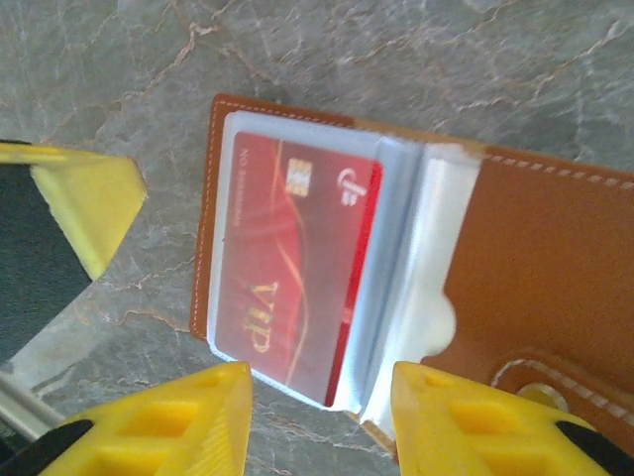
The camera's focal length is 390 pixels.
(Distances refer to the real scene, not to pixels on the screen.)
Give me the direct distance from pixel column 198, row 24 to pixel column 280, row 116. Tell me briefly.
Around 5.4 centimeters.
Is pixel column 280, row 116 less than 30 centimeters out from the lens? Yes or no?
Yes.
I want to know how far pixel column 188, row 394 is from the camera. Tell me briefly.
7.3 centimeters, roughly.
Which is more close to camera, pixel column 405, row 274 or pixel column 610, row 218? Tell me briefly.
The closer one is pixel column 610, row 218.
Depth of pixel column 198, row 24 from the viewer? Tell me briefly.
It's about 14.7 centimeters away.
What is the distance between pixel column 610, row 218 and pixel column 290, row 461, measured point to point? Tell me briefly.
Roughly 15.3 centimeters in a straight line.
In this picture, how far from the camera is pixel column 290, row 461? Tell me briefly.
16.8 centimeters from the camera.
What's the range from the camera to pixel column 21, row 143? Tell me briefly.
It's about 13.0 centimeters away.
